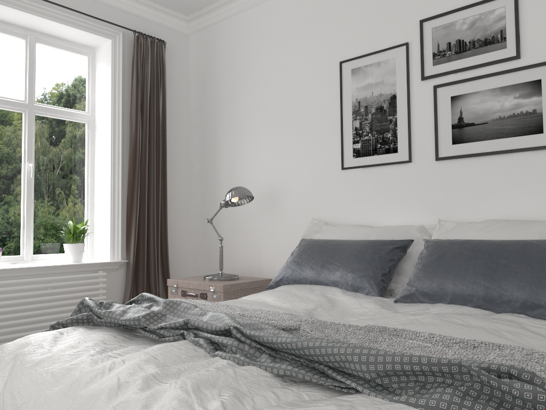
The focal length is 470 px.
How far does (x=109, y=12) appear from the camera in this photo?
13.5ft

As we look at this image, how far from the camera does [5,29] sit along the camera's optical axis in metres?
3.79

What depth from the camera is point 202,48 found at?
4623mm

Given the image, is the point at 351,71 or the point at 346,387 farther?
the point at 351,71

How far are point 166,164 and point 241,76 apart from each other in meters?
1.06

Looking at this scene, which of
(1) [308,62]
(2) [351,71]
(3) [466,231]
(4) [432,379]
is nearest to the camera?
(4) [432,379]

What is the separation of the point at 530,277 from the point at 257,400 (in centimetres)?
146

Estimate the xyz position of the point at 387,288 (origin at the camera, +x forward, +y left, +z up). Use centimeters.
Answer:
(271, -66, -48)

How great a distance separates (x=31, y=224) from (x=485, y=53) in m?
3.57

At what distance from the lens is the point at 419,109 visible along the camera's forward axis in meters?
3.11

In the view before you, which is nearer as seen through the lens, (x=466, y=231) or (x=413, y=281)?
(x=413, y=281)

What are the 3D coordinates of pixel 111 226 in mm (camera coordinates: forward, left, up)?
(4076, 1395, -182)

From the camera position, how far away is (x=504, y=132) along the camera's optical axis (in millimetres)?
2755

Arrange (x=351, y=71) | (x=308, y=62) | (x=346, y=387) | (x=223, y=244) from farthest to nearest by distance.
(x=223, y=244) > (x=308, y=62) > (x=351, y=71) > (x=346, y=387)

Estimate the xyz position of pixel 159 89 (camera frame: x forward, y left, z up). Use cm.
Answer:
(434, 104, 105)

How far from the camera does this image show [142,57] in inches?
166

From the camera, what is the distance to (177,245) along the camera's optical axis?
4.55 m

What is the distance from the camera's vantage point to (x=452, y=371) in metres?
1.05

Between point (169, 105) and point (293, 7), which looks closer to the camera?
point (293, 7)

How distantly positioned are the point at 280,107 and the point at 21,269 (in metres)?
2.33

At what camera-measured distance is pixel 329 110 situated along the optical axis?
3.60 m

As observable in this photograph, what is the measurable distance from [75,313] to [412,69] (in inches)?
98.9

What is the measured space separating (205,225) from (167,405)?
3372 mm
